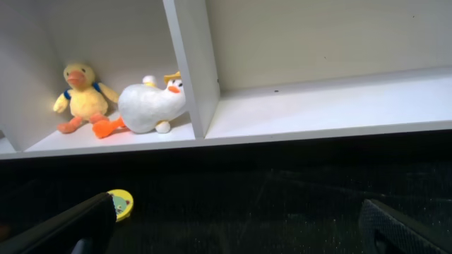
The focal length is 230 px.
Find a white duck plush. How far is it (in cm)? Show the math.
Position in the image: (151, 106)
Edge pixels: (135, 85), (141, 132)
Size in the image = √((141 - 135)² + (132 - 85)²) = 47 px
Actual size ≈ 7.3 cm
Depth = focal length × actual size / size in the image = 230 × 7.3 / 47 = 35.7 cm
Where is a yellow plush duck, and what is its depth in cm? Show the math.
Position in the image: (88, 104)
Edge pixels: (61, 95), (106, 108)
Size in the image = √((106 - 61)² + (108 - 95)²) = 47 px
Actual size ≈ 8.4 cm
Depth = focal length × actual size / size in the image = 230 × 8.4 / 47 = 41.1 cm
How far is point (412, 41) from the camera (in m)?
0.426
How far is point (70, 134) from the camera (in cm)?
40.6
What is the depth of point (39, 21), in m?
0.418
